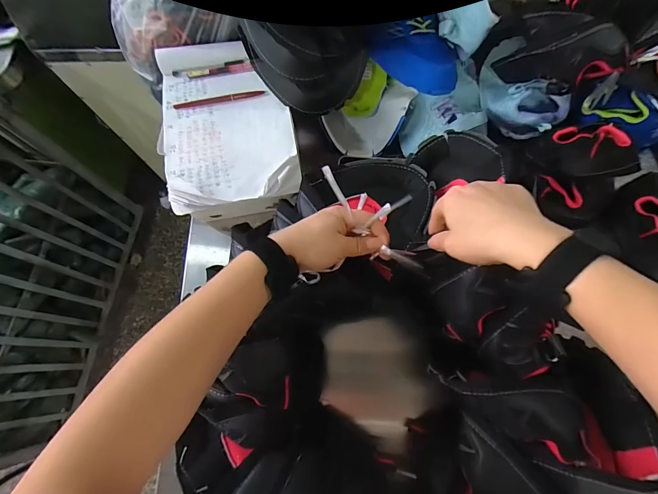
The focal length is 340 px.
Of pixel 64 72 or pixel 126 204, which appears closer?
pixel 64 72

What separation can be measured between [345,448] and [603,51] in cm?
57.5

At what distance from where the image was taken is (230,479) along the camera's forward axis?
38.3 centimetres

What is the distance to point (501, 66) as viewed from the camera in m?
0.527

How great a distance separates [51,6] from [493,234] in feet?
3.367

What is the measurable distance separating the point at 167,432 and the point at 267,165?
13.79 inches

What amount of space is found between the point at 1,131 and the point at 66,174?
0.149m

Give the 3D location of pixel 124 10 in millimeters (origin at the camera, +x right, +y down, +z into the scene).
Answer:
(-331, -384, 552)

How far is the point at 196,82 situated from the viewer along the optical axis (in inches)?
21.15

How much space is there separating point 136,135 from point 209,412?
968 mm

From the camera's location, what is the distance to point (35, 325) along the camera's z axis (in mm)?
892

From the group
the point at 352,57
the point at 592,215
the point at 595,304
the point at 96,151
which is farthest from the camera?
the point at 96,151

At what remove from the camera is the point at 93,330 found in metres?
1.085

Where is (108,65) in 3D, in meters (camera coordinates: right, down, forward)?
(-0.550, -0.452, 0.849)

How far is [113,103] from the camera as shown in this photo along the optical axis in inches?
37.08

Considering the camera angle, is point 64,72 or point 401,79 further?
point 64,72

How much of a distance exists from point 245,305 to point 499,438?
298 mm

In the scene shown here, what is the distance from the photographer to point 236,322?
0.284m

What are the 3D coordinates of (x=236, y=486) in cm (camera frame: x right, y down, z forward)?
(-10.3, 26.7, 38.1)

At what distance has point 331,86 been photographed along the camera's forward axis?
0.512 m

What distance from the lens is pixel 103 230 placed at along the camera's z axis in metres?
1.061

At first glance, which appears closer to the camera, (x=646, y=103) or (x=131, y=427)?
(x=131, y=427)

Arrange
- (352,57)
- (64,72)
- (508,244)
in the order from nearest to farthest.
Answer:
(508,244), (352,57), (64,72)
